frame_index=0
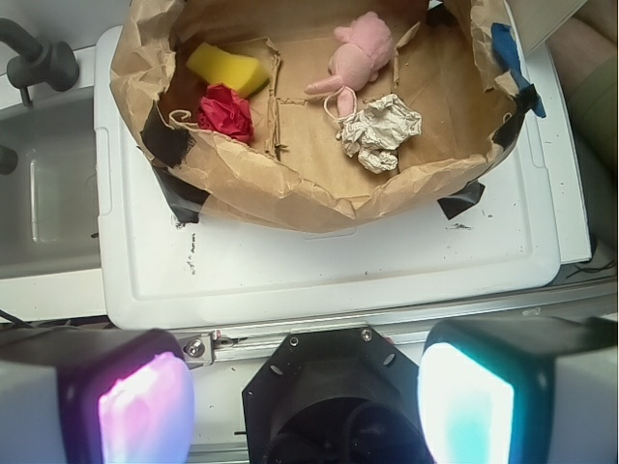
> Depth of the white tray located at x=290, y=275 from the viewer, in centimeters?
28.1 centimeters
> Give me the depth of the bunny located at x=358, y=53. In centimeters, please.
25.2 centimeters
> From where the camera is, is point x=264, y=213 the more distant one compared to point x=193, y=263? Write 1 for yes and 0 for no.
0
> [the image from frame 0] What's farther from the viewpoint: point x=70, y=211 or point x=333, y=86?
Point x=70, y=211
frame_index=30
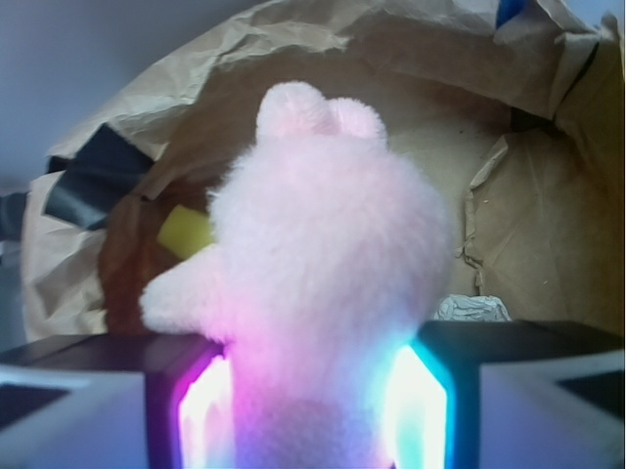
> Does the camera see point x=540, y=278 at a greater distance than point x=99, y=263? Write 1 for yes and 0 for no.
1
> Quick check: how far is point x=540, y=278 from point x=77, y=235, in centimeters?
23.1 centimeters
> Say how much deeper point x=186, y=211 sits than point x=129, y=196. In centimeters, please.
6.4 centimeters
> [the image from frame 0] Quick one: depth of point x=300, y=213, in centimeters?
17.1 centimeters
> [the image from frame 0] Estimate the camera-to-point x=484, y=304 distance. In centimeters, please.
27.6 centimeters
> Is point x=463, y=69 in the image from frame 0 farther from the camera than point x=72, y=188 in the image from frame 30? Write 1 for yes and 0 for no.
1
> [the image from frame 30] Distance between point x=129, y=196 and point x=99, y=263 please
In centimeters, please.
3.0 centimeters
